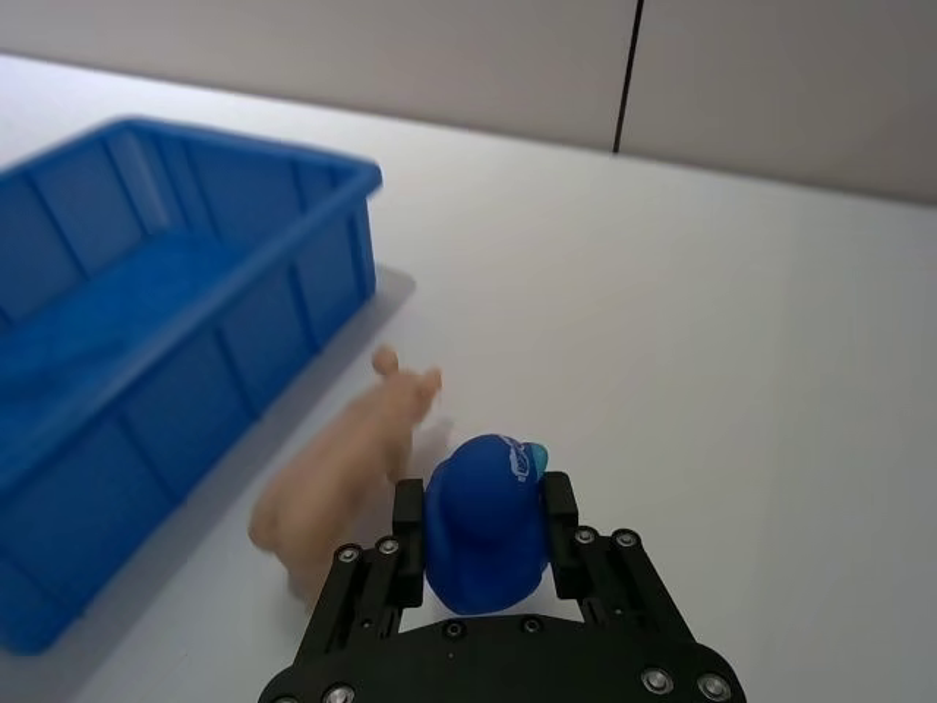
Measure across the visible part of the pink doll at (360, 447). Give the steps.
True size ≈ 8.0 cm
Edge pixels: (278, 560), (416, 372)
Size in pixels = √((416 − 278)² + (560 − 372)²) = 233 px
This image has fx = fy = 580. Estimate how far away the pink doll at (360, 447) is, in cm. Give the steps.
Distance from the camera = focal length × true size ÷ size in pixels = 580 × 8.0 ÷ 233 = 19.9 cm
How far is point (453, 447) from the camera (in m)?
0.248
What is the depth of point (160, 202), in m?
0.359
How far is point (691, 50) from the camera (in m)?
0.394
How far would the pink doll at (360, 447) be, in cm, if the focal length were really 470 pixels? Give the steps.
Distance from the camera = focal length × true size ÷ size in pixels = 470 × 8.0 ÷ 233 = 16.1 cm
